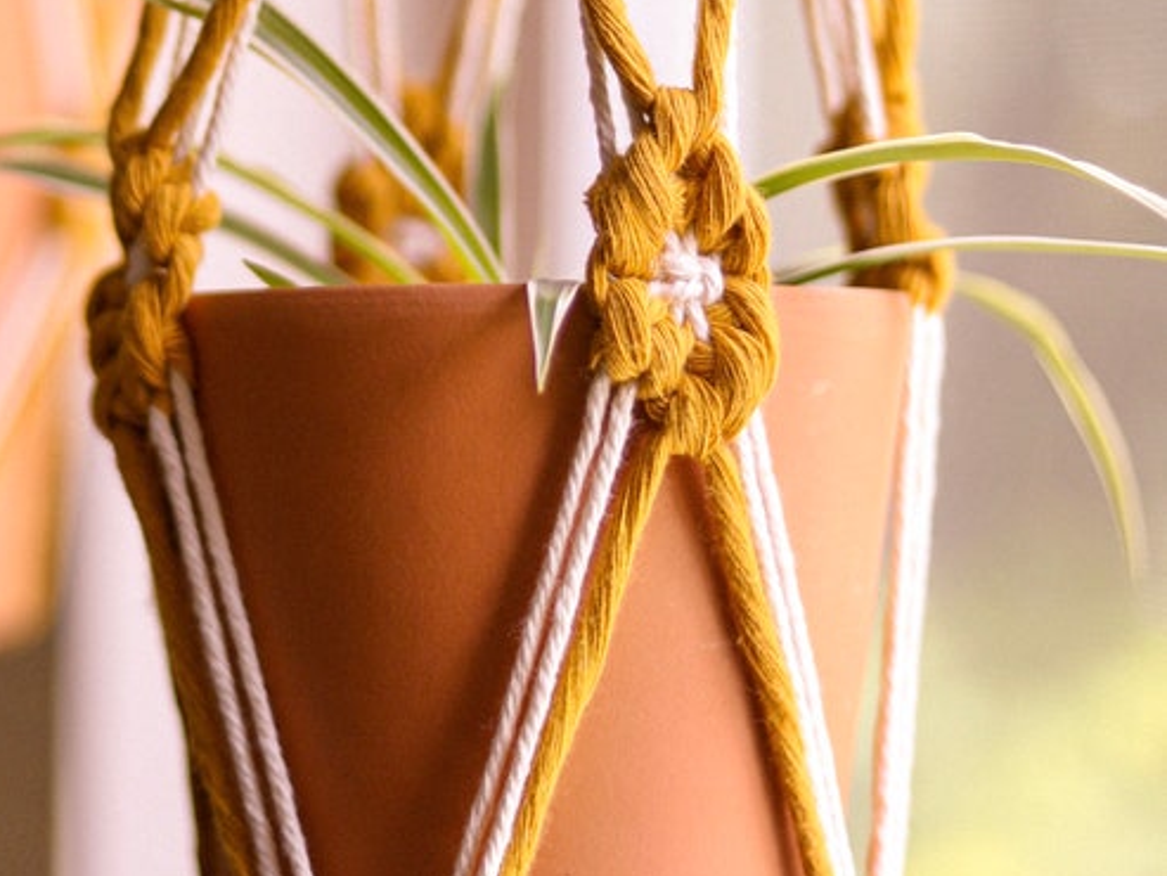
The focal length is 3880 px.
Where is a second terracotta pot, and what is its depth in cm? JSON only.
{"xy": [424, 649], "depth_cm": 63.7}
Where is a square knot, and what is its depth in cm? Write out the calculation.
Pixel: (682, 275)
Edge pixels: (663, 88), (704, 458)
Size in the image = sqrt((704 - 663)^2 + (458 - 88)^2) = 372 px
True size ≈ 5.9 cm
Distance from the camera = focal length * true size / size in the image = 3880 * 5.9 / 372 = 61.5 cm
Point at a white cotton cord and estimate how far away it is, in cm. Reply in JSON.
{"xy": [280, 799], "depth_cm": 65.3}
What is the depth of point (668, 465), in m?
0.625
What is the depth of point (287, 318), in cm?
64.4
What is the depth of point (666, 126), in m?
0.619
